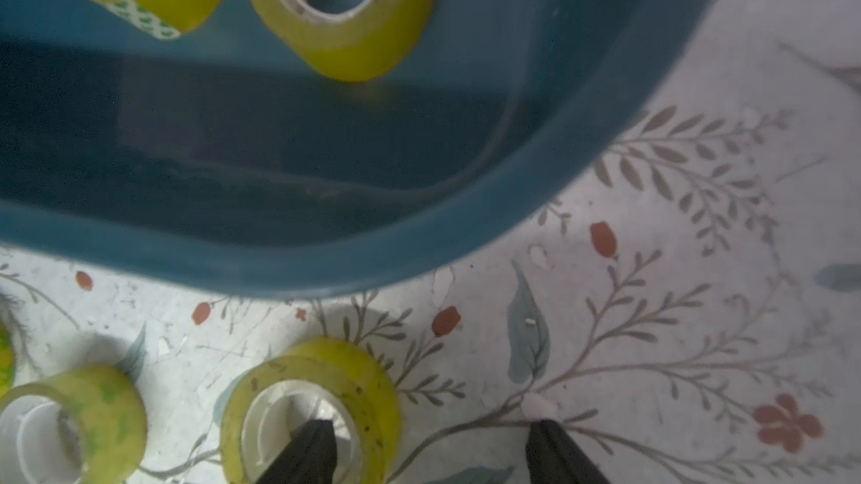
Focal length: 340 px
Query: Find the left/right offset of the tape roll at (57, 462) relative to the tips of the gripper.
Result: 13.0 cm to the left
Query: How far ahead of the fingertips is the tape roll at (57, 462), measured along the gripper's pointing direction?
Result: 1.2 cm
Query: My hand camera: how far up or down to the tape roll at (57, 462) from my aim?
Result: 2.8 cm down
